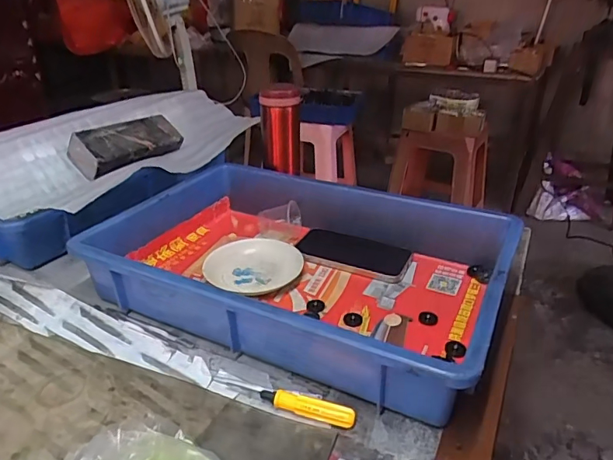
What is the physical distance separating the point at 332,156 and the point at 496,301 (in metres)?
1.499

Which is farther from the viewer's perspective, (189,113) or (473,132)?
(473,132)

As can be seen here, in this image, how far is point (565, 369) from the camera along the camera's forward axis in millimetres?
1279

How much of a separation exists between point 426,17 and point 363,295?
142.7 cm

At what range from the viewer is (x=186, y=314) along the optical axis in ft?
1.644

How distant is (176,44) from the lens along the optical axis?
5.826 ft

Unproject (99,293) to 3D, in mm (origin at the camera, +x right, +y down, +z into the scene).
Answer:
(-236, 72, 544)

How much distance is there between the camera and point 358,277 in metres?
0.569

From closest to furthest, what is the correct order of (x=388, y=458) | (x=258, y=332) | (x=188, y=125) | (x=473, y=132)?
(x=388, y=458) → (x=258, y=332) → (x=188, y=125) → (x=473, y=132)

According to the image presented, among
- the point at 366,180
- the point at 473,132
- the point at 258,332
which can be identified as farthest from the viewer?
the point at 366,180

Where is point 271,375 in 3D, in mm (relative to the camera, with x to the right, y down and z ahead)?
(-33, 136, 445)

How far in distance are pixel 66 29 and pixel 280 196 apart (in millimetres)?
1869

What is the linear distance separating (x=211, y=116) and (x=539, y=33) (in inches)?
50.87

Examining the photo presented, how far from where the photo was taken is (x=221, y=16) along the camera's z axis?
77.42 inches

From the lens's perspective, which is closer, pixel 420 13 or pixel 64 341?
pixel 64 341

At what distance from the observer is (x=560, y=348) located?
1.358 metres

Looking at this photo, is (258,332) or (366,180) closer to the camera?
(258,332)

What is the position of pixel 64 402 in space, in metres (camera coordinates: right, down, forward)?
(-0.211, 0.150, 0.415)

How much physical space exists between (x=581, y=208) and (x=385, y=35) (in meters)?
0.963

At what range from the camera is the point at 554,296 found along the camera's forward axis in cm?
149.3

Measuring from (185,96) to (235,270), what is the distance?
1.279ft

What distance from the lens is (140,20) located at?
1.625 m

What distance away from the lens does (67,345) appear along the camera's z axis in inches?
18.70
